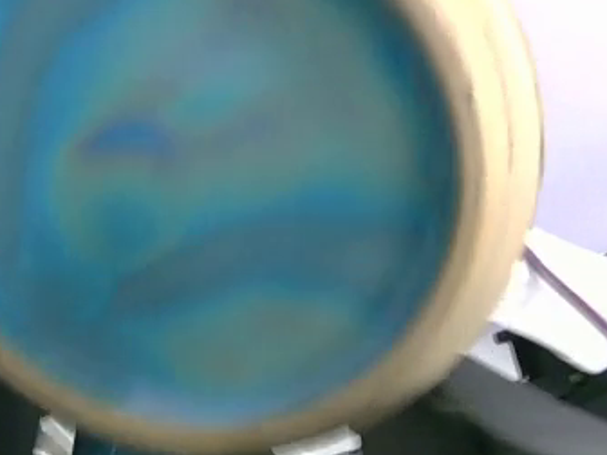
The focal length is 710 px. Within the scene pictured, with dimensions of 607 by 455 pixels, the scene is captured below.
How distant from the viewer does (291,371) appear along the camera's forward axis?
0.086 meters

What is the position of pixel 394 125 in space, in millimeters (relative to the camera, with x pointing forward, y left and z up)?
(79, -10, 11)

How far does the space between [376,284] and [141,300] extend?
29 mm

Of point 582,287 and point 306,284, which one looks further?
point 582,287

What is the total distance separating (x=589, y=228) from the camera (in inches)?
32.45

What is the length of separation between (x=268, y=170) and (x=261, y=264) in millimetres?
11

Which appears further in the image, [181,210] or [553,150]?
[553,150]

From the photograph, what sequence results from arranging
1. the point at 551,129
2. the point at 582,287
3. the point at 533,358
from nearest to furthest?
the point at 582,287, the point at 533,358, the point at 551,129

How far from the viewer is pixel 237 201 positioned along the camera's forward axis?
8.3 cm

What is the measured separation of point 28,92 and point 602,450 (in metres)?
0.071

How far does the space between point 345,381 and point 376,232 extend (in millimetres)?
18

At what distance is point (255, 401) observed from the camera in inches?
3.37

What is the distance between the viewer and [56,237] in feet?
0.279

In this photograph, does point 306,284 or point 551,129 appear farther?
point 551,129

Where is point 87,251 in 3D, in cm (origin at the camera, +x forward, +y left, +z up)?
(8.5, 2.7, -0.3)

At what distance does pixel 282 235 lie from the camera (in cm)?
8.4

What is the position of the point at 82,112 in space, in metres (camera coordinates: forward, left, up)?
(0.081, 0.026, 0.014)

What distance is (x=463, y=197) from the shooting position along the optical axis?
0.079m

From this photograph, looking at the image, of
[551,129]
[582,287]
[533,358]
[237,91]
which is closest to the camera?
[237,91]

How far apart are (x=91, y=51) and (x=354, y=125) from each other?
0.102 feet

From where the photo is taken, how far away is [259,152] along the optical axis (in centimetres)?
8.1

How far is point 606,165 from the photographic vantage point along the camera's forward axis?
78.0 cm

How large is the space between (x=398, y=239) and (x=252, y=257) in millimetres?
17
